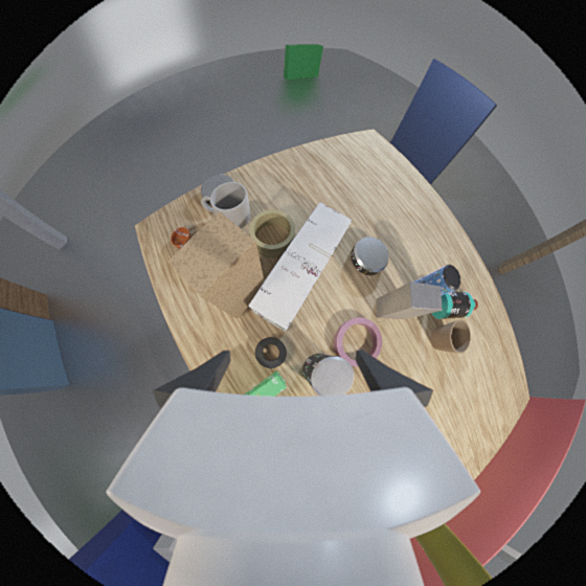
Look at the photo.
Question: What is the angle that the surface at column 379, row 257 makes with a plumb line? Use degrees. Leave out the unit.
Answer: 90

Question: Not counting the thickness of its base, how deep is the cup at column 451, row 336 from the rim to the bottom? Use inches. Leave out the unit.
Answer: 3.0

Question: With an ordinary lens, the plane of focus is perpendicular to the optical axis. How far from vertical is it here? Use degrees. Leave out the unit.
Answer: 76

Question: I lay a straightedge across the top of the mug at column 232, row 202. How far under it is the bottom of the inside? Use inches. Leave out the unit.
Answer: 3.0

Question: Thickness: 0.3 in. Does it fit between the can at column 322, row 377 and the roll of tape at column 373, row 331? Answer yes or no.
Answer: Yes.

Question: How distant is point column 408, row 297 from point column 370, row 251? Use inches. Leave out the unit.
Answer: 6.1

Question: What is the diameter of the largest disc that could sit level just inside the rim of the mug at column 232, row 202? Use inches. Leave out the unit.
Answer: 2.8

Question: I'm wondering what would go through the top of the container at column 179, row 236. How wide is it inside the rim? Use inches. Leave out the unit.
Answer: 1.8

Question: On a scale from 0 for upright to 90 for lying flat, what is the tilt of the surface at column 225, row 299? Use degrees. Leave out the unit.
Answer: 0

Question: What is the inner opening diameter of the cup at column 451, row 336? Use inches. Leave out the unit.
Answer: 2.7

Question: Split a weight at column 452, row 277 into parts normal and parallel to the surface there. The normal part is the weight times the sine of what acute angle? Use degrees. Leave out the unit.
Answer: 89

